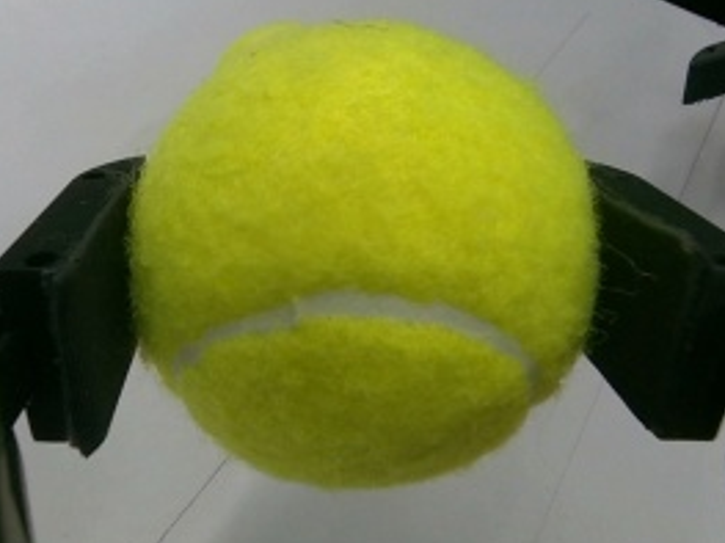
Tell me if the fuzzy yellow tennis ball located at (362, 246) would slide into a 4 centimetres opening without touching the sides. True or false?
False
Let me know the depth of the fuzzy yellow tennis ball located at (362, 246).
Maybe 6.8 centimetres.
